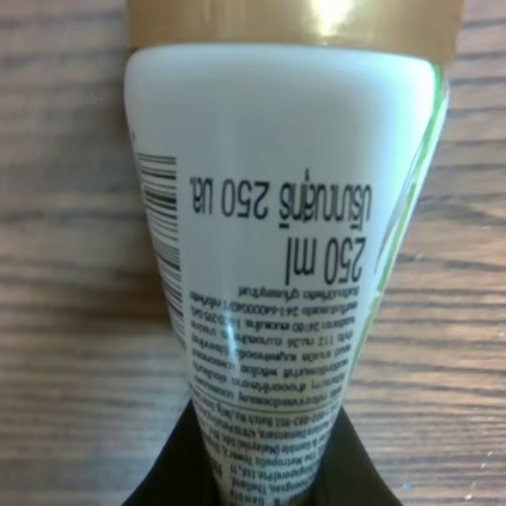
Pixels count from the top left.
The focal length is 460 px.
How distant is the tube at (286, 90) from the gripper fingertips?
6.4 cm
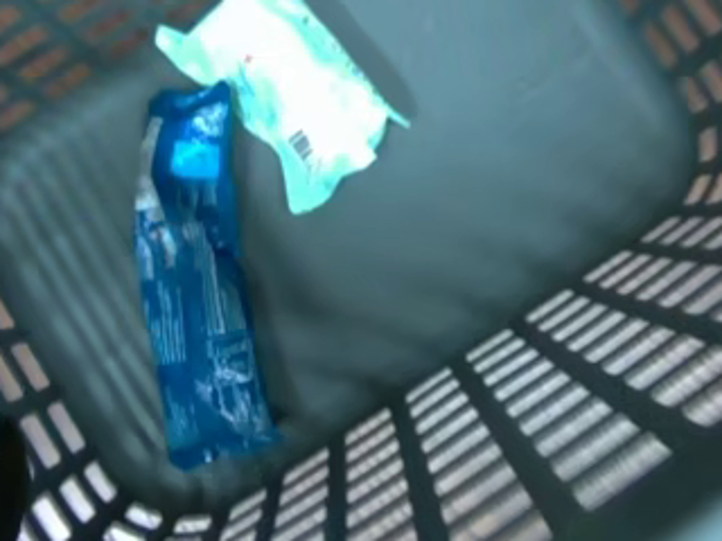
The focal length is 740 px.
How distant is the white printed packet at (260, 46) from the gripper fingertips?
31.0 cm
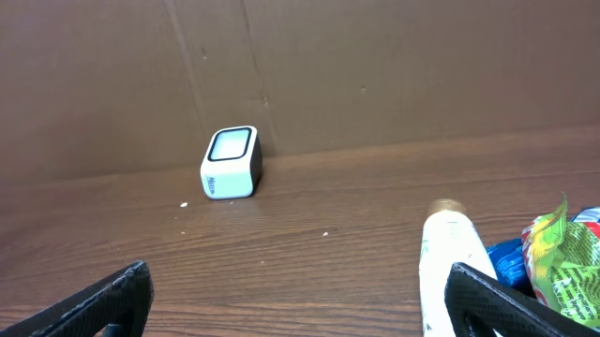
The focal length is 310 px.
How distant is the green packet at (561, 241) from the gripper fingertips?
24.0 cm
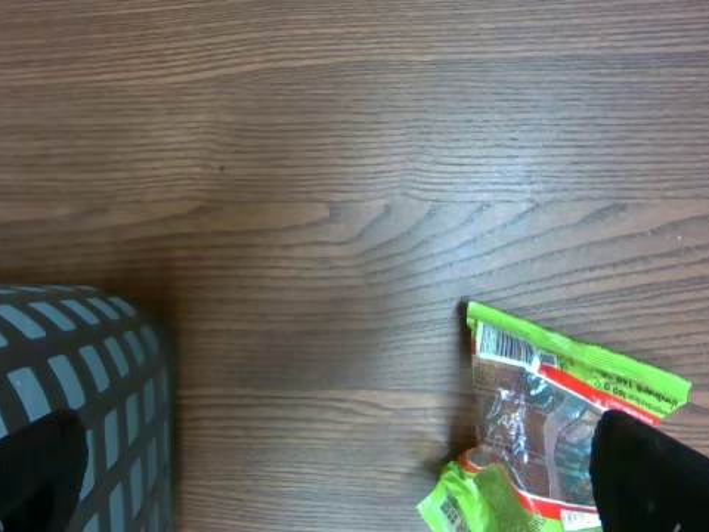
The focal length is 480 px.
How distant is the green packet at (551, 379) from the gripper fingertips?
22.1 cm
